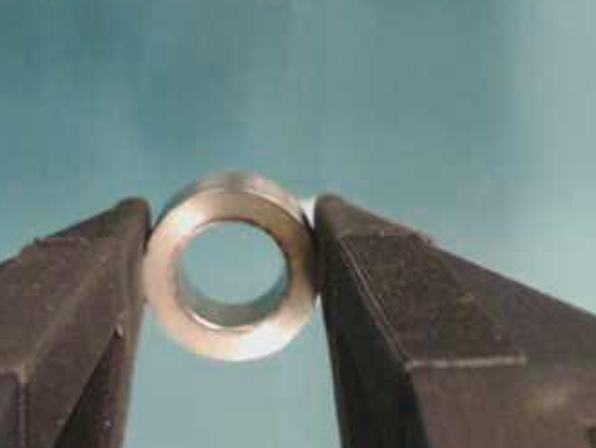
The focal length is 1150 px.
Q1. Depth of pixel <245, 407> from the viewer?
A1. about 192 mm

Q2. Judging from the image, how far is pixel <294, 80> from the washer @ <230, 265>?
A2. about 36 mm

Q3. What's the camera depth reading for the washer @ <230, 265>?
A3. about 203 mm

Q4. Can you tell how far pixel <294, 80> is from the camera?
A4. about 189 mm

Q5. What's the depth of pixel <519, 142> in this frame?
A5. about 192 mm

